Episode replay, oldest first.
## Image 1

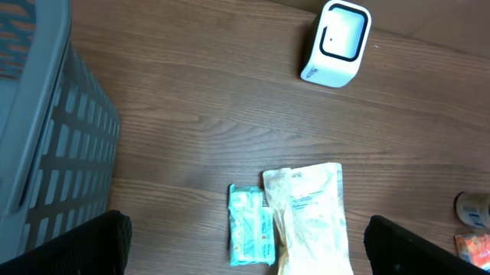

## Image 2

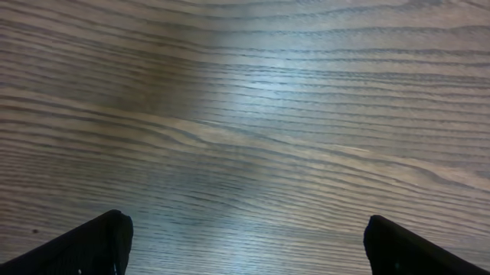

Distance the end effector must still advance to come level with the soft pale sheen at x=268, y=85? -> approximately 10.4 cm
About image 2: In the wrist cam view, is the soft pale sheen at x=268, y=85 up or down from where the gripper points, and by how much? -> 2.8 cm up
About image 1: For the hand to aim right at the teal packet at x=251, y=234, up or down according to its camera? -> down
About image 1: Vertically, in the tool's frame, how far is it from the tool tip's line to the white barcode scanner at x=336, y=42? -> 3.4 cm up
